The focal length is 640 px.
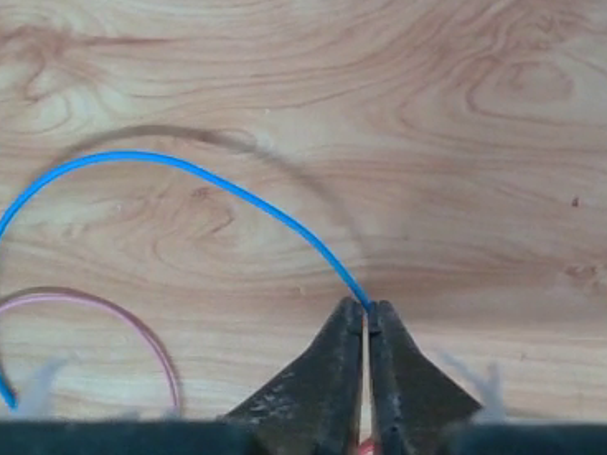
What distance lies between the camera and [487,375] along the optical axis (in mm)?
154

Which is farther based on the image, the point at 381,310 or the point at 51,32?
the point at 51,32

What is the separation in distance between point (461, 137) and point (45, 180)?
10.0 centimetres

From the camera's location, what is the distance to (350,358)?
0.352 ft

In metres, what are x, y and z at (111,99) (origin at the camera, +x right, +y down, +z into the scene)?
(-0.045, -0.030, 0.158)

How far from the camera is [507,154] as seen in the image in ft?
0.48

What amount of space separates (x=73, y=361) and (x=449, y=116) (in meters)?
0.11

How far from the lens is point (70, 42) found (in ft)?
0.52

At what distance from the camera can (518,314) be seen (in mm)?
151

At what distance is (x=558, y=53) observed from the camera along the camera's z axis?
0.14 m

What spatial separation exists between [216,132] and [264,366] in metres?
0.06

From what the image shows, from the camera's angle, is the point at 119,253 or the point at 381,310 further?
the point at 119,253

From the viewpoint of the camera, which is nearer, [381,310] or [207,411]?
[381,310]

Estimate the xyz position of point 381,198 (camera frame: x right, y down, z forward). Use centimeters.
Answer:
(1.9, -0.7, 15.2)

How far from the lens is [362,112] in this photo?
15.1 centimetres

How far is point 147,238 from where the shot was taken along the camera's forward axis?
0.528 feet

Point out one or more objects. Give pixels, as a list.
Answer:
- blue wire [104,157]

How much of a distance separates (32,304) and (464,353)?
10.8 cm
